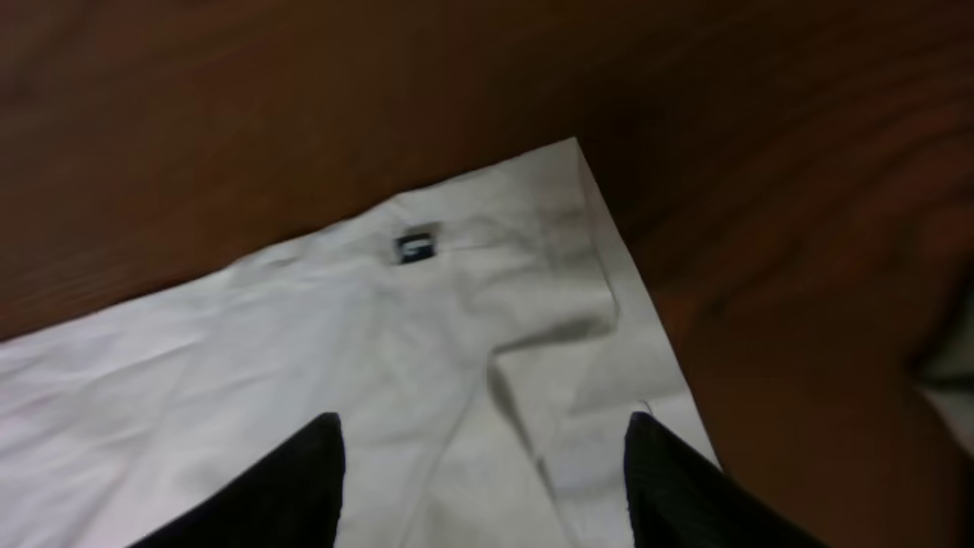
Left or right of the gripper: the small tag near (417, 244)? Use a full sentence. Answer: Aligning the TCP with the small tag near (417, 244) requires a shift to the left.
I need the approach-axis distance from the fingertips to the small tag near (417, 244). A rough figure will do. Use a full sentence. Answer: The small tag near (417, 244) lies ahead of the gripper tips, along the gripper axis, by 13 cm.
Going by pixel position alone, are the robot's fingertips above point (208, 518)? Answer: Yes.
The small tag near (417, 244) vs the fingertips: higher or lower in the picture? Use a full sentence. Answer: The small tag near (417, 244) is higher in the picture.
